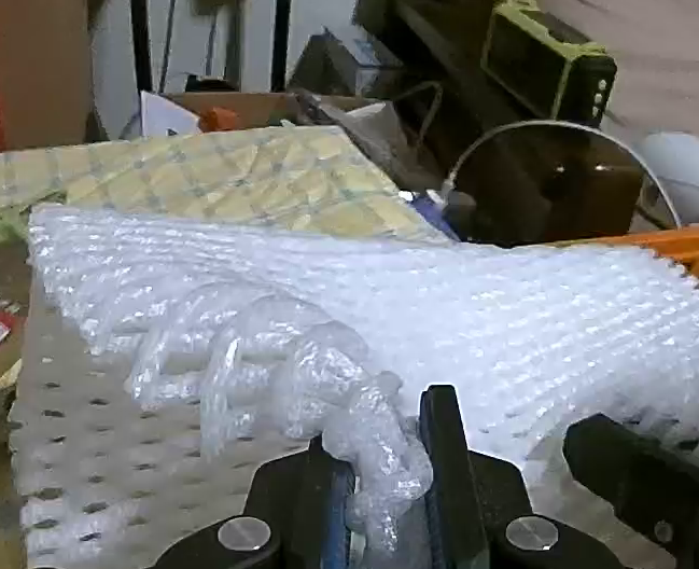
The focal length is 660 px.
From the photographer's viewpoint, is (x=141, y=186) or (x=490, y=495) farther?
(x=141, y=186)

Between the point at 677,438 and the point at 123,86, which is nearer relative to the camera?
the point at 677,438

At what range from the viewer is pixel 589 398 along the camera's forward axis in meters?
0.159

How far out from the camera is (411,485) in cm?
9.8

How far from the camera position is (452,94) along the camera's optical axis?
31.59 inches

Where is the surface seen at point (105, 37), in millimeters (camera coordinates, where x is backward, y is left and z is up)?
(-1000, 413, 404)

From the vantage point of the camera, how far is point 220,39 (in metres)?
1.103

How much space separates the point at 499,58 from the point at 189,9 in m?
0.646

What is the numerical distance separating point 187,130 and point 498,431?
67.4cm

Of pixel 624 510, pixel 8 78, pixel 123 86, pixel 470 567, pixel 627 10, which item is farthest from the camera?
pixel 123 86

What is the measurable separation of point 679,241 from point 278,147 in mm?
306

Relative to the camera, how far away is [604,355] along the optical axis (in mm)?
167

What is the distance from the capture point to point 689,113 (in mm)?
927

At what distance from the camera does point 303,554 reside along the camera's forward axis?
80 millimetres

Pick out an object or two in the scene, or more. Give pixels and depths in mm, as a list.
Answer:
- white foam netting sheet (499,329): 170 mm

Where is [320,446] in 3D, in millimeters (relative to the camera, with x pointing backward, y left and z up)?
(-102, 5, -25)

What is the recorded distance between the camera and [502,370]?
162 mm

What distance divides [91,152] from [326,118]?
42.7cm
